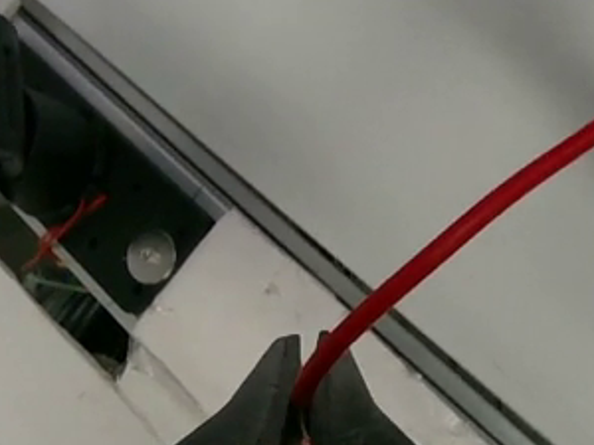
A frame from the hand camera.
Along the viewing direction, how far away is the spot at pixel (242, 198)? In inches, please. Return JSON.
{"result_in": 16.7}
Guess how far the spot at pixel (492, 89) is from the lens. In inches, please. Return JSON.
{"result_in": 14.9}
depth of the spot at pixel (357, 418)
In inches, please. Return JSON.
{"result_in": 3.9}
